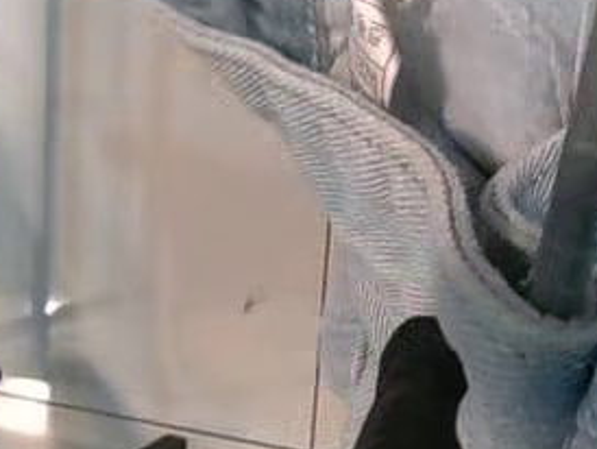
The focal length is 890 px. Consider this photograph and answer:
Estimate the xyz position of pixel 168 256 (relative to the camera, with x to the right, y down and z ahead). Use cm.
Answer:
(-11.3, 2.8, 80.8)

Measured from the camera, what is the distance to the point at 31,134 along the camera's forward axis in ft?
2.795

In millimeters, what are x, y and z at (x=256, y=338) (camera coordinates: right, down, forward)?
(-36, 101, 789)

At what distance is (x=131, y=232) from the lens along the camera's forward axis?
0.819 meters

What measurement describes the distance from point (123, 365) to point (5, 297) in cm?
13.8

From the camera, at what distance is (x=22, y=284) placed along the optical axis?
0.877m

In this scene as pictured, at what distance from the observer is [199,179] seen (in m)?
0.786

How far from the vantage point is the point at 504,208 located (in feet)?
0.256

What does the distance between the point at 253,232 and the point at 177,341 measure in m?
0.129

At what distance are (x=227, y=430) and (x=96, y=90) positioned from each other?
1.068 feet

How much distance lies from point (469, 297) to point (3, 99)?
2.791ft

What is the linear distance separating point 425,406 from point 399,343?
1.2cm

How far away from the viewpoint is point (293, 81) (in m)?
0.105

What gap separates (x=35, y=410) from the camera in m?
0.894

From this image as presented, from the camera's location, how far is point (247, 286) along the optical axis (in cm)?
78.4

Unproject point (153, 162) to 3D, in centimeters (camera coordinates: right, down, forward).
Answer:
(-12.4, -5.5, 80.1)

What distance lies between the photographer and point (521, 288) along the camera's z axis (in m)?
0.068

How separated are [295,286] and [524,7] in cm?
65.6
